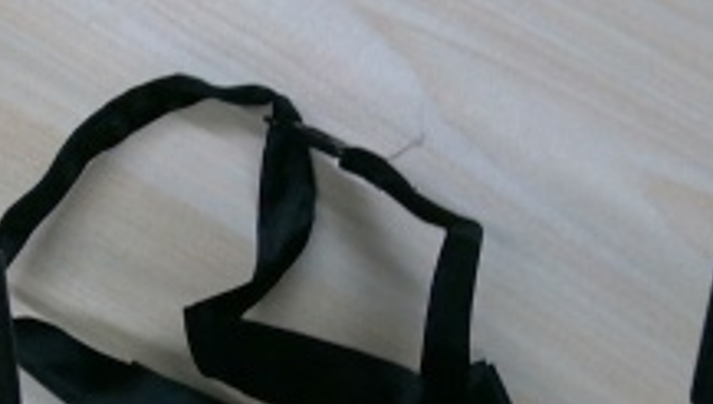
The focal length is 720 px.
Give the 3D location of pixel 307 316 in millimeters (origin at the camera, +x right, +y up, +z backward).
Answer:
(-12, -28, -173)

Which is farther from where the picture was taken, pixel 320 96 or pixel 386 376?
pixel 320 96

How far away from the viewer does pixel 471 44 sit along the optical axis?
19.3 centimetres

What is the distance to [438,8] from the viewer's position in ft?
0.64

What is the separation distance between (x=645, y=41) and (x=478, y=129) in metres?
0.05

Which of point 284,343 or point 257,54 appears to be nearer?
point 284,343

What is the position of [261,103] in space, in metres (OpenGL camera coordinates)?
(-0.025, 0.025, -0.182)

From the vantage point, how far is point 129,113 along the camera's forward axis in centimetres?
17.7

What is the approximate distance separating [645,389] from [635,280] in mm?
26

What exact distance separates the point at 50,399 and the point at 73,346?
0.077ft

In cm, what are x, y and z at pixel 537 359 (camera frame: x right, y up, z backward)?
(4.3, -3.8, -17.6)

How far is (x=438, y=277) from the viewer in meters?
0.17

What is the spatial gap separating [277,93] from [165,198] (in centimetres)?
3.9

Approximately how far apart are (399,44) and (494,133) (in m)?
0.03

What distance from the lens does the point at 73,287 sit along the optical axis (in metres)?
0.17

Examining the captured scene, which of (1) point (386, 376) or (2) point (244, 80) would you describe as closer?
(1) point (386, 376)

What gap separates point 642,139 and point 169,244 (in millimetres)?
124

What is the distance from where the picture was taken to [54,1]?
185 mm

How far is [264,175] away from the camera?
0.18m

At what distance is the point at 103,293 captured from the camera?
16.9 cm

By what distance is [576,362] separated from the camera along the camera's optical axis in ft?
0.58
